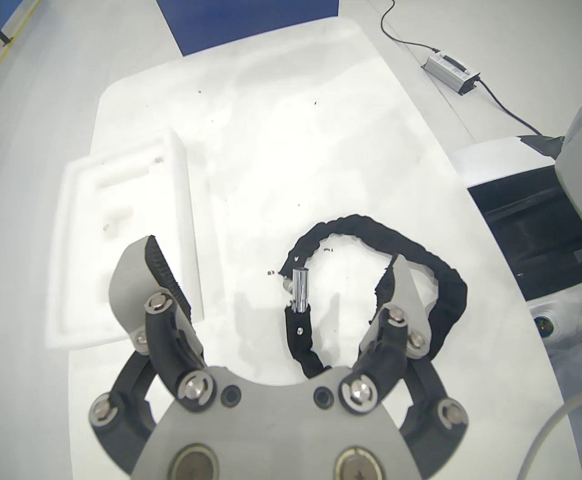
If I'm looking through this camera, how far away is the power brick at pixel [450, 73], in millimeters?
1041
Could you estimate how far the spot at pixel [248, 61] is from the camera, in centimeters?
43.4
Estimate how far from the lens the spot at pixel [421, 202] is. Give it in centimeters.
29.0
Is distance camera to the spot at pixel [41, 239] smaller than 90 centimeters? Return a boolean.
false
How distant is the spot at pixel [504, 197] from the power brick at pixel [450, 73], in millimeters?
964
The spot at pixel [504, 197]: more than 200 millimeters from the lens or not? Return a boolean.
true
